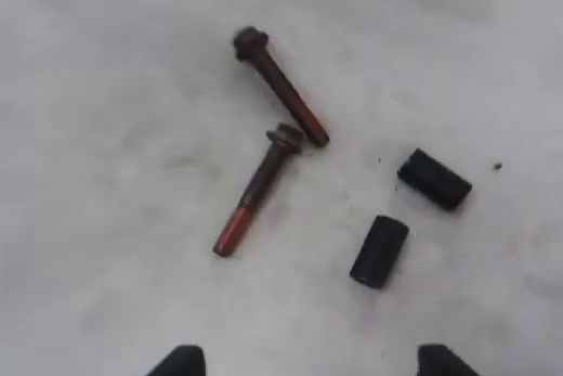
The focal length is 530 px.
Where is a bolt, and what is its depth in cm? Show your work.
Location: (250, 42)
Edge pixels: (239, 32), (323, 127)
Span in pixels = √((323 - 239)² + (127 - 32)²) = 127 px
True span ≈ 6.7 cm
Depth = focal length · true span / span in pixels = 530 · 6.7 / 127 = 28.0 cm
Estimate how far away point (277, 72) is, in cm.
27.7
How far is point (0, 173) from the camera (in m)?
0.276
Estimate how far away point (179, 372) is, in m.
0.100
